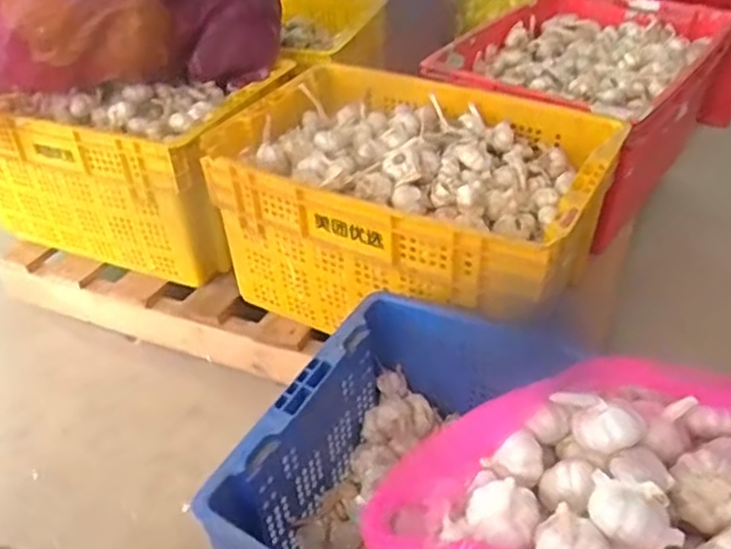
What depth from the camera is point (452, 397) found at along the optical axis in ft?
3.089

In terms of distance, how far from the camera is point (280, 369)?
3.939 ft

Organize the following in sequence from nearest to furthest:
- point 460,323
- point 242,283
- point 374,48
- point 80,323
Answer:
point 460,323 < point 242,283 < point 80,323 < point 374,48

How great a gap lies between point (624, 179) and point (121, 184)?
839 millimetres

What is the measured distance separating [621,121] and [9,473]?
107.1 centimetres

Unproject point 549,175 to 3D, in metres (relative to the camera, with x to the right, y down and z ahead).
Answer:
(0.275, -0.148, 1.004)

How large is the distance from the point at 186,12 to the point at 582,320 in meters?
1.051

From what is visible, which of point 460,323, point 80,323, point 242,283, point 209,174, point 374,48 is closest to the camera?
point 460,323

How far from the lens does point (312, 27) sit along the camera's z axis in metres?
1.511

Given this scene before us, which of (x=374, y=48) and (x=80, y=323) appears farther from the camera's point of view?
(x=374, y=48)

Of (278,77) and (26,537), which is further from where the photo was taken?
(278,77)

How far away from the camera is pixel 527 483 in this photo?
0.509 metres

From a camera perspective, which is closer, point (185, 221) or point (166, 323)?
point (185, 221)

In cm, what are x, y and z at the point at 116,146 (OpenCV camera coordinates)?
(-39.0, -20.1, 105.4)

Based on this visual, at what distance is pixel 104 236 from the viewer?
1235 millimetres

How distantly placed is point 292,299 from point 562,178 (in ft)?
1.520

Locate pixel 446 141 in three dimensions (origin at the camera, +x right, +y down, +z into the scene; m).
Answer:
(0.124, -0.205, 1.037)

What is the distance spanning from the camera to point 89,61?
1.068m

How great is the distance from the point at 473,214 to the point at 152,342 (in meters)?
0.701

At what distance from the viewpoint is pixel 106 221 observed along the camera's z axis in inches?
47.15

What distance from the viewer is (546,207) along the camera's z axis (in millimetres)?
932

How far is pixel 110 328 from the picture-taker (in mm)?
1290

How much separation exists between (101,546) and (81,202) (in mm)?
581
